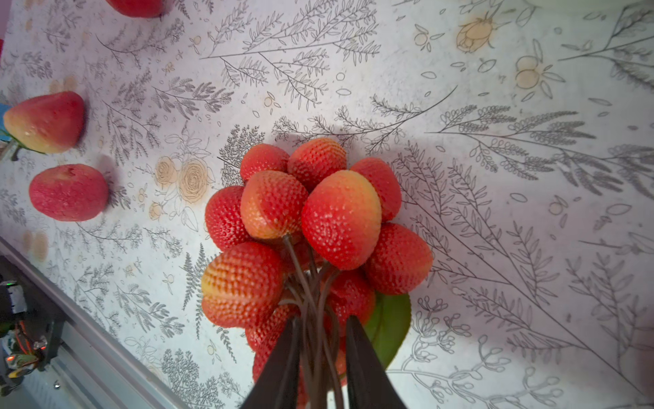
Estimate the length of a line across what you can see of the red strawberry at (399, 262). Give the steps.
True size ≈ 3.2 cm
Opposite edges: (386, 294), (412, 232)
Size in pixels = √((412 - 386)² + (294 - 232)²) = 67 px
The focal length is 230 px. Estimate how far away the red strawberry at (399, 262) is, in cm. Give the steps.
Depth = focal length · true size / size in pixels = 230 · 3.2 / 67 = 11.0 cm
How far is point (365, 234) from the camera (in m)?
0.096
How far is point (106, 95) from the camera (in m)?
0.274
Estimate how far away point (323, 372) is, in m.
0.085
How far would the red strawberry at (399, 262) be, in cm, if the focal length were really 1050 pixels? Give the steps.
Depth = focal length · true size / size in pixels = 1050 · 3.2 / 67 = 50.1 cm
